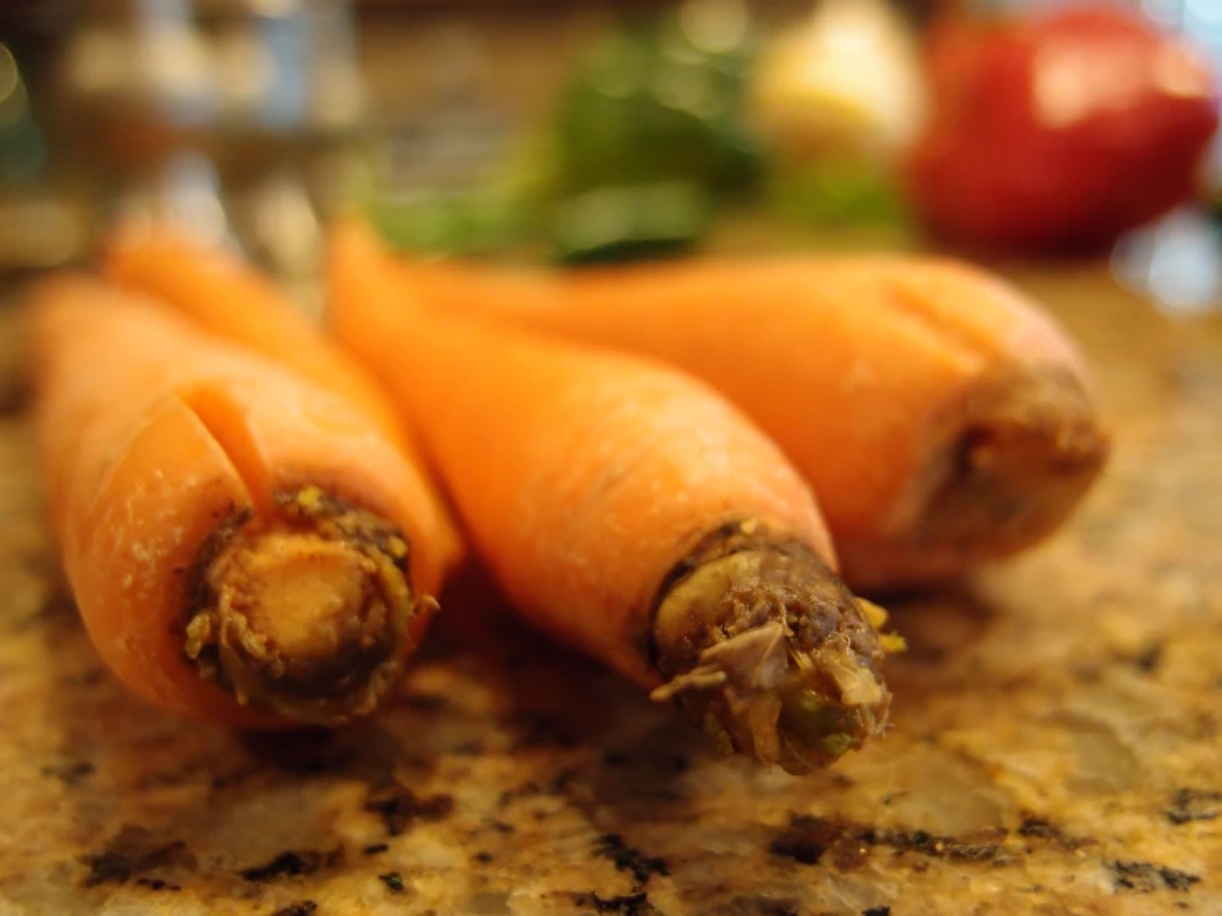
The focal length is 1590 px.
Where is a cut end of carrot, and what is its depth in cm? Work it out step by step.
Position in the image: (769, 652)
Edges: (690, 559), (855, 748)
Span in pixels = sqrt((855 - 690)^2 + (748 - 559)^2) = 251 px
True span ≈ 2.1 cm
Depth = focal length * true span / span in pixels = 1590 * 2.1 / 251 = 13.3 cm
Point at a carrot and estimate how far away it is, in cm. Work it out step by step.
Position in the image: (850, 386)
Edges: (399, 262), (1093, 475)
Span in pixels = sqrt((1093 - 399)^2 + (475 - 262)^2) = 726 px
True span ≈ 8.1 cm
Depth = focal length * true span / span in pixels = 1590 * 8.1 / 726 = 17.7 cm
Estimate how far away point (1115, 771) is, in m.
0.15
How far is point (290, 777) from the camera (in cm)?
15.4
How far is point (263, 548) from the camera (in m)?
0.14
